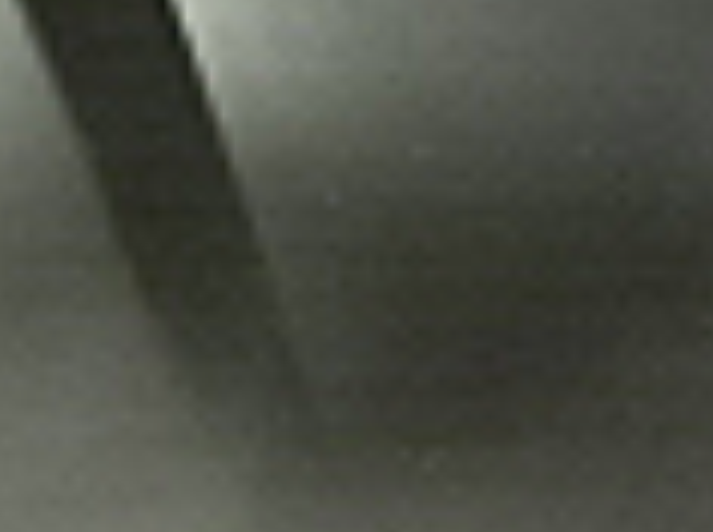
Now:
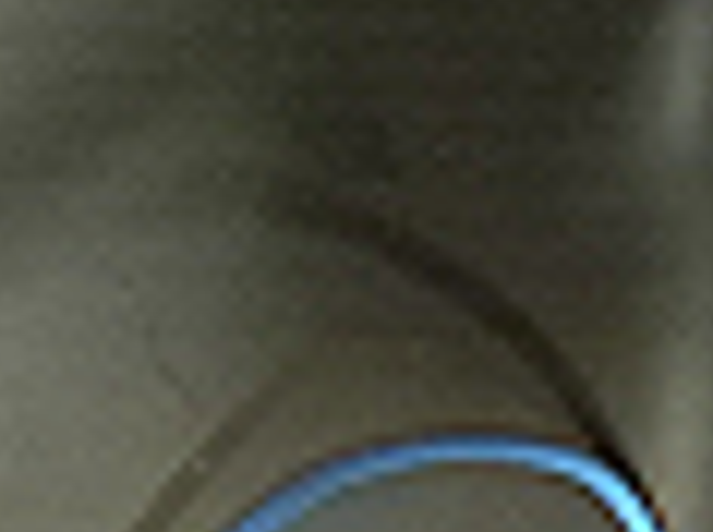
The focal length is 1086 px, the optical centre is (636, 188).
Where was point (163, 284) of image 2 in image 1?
out of view
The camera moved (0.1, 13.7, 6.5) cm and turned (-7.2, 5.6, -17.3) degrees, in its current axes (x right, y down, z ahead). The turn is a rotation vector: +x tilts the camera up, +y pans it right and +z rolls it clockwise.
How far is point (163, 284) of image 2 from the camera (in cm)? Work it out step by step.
Same point in image 1: out of view, so can't triangulate
Depth by eye ≈ 14.1 cm
